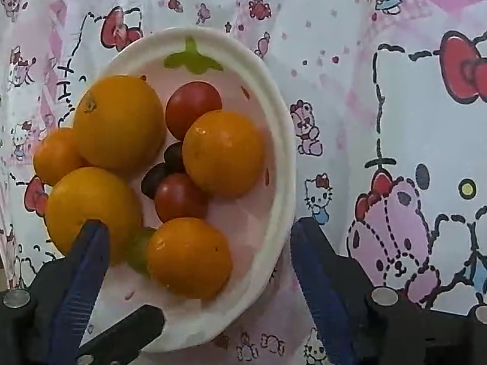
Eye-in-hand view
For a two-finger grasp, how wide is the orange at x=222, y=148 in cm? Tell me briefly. Around 4.2 cm, I'd say.
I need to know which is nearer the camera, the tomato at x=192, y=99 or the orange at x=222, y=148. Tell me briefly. The orange.
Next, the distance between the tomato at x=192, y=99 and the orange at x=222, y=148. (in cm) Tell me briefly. Roughly 4.2 cm in a straight line.
